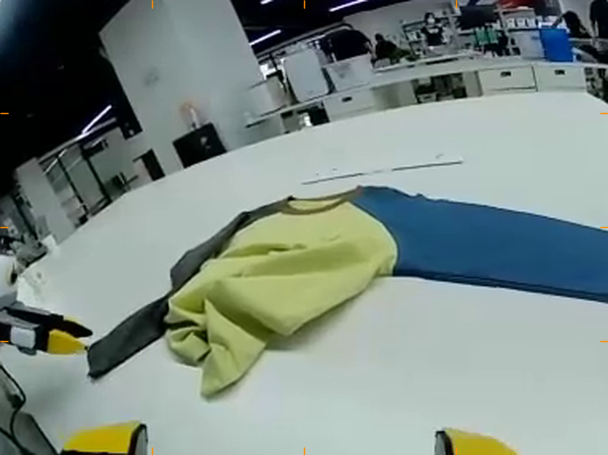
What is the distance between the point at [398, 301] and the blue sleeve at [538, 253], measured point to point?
13.8 centimeters

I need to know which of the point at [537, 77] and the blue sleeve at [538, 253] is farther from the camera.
The point at [537, 77]

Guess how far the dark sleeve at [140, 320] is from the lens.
35.4 centimeters

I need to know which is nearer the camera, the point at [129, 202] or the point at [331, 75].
The point at [129, 202]

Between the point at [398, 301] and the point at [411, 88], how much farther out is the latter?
395.6 centimeters

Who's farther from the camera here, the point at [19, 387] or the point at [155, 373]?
The point at [19, 387]

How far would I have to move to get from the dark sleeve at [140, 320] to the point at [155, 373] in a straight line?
10.0 centimeters

